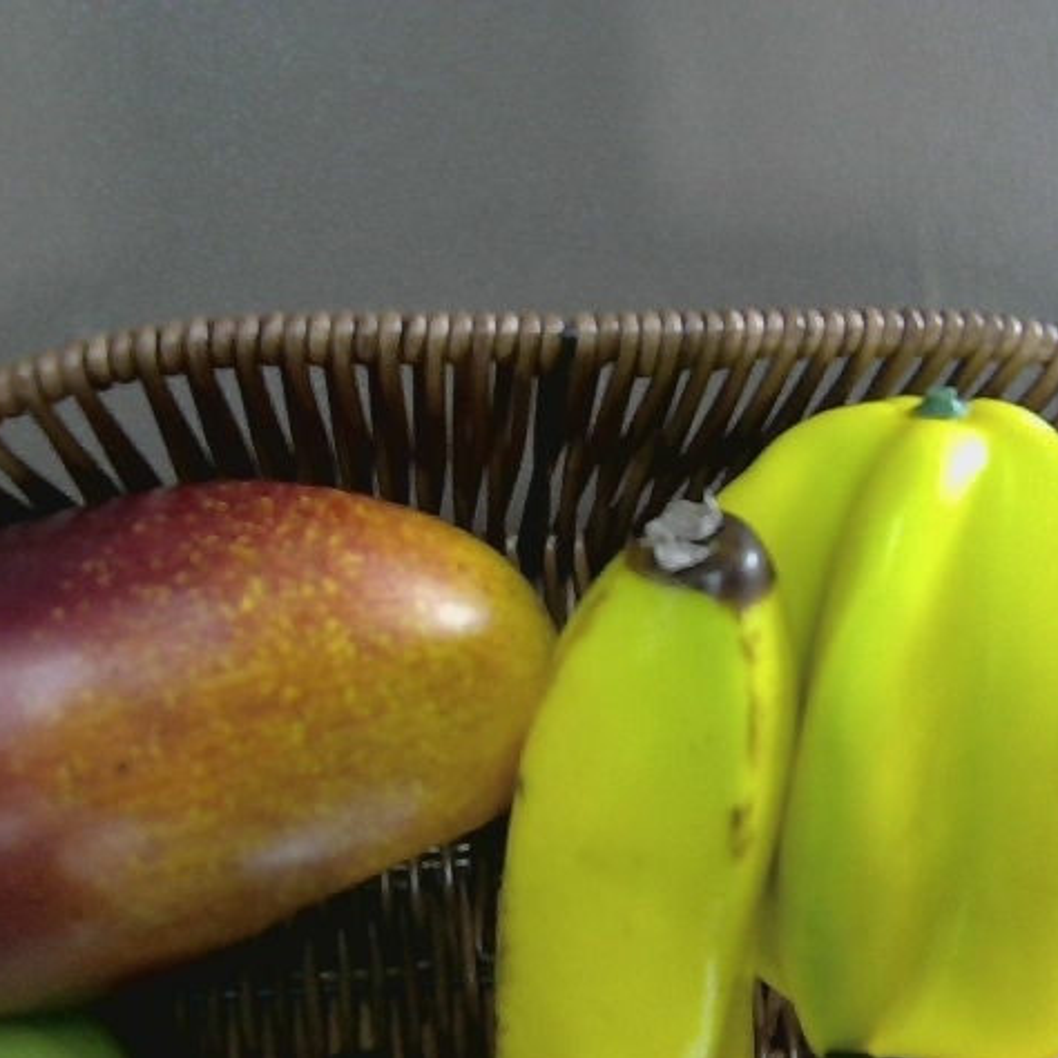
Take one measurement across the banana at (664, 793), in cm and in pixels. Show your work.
Actual size ≈ 3.2 cm
Opposite edges: (520, 771), (778, 811)
Size in pixels = √((778 − 520)² + (811 − 771)²) = 261 px
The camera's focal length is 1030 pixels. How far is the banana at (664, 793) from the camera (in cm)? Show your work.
Distance from the camera = focal length × actual size / size in pixels = 1030 × 3.2 / 261 = 12.6 cm
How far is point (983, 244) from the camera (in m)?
0.20
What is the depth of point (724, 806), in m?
0.12
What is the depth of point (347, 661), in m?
0.13
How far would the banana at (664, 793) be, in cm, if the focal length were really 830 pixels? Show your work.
Distance from the camera = focal length × actual size / size in pixels = 830 × 3.2 / 261 = 10.2 cm
